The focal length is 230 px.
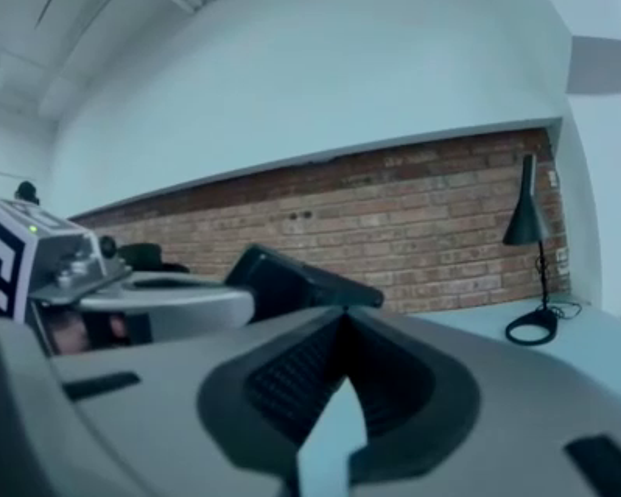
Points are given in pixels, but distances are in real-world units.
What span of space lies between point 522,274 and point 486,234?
0.218m

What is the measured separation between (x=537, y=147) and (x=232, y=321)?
1080 millimetres

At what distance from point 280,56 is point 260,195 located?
646mm

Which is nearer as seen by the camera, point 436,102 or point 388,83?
point 436,102

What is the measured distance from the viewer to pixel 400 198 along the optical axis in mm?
825

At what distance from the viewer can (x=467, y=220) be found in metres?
0.735

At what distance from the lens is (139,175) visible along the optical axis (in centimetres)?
128.2

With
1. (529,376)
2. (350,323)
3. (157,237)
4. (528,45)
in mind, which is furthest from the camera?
(157,237)

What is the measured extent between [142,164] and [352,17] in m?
1.430

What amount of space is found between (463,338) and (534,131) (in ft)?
3.432

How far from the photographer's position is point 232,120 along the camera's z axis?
37.37 inches

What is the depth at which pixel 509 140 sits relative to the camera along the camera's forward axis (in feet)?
2.037

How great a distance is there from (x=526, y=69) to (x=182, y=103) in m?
1.649

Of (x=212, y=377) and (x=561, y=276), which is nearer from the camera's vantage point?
(x=212, y=377)

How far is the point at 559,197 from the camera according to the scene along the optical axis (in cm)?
57.1

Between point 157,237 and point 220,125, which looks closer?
point 220,125

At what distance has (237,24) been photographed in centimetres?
91.8

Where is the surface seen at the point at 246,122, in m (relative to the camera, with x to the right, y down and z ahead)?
(-0.296, -0.532, 0.918)

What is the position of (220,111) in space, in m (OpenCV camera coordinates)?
(-0.457, -0.628, 0.978)

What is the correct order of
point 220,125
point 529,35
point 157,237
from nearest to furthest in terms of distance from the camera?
point 529,35 → point 220,125 → point 157,237

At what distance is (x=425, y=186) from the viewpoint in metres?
0.781

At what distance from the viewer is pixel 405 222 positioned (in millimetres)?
829

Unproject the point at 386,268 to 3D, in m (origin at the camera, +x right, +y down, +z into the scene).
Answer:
(0.289, 0.085, 0.878)
